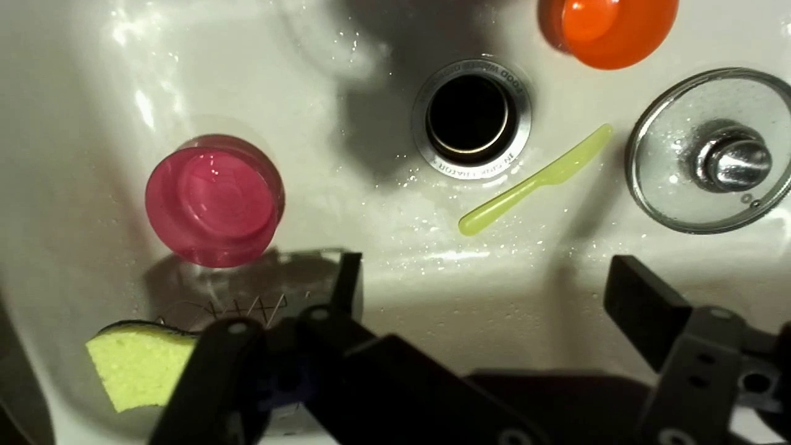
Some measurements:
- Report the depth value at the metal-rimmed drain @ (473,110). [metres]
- Maybe 0.434 metres.
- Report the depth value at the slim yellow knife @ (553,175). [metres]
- Maybe 0.446 metres.
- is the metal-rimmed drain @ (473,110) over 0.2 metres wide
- No
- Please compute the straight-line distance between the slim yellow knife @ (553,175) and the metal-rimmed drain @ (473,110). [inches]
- 4.0 inches
